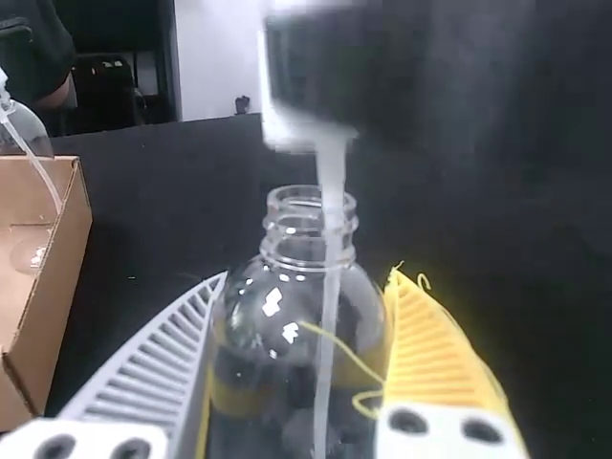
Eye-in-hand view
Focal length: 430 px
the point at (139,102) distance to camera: 139.2 centimeters.
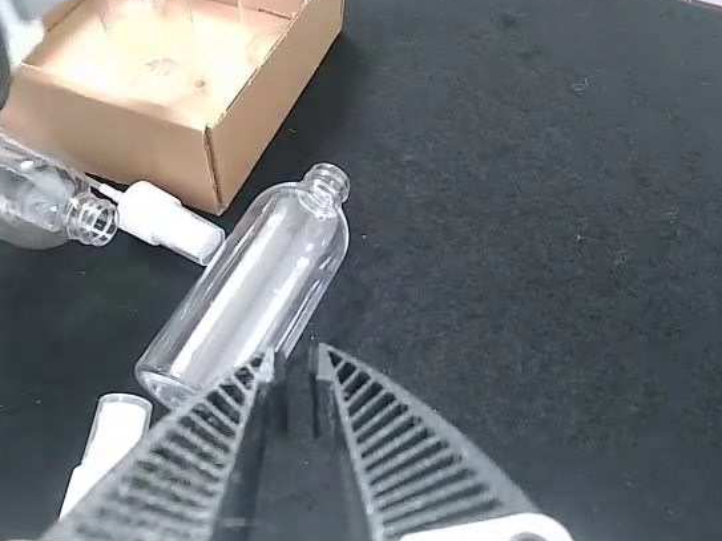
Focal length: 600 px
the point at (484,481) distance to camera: 9.6 centimeters.
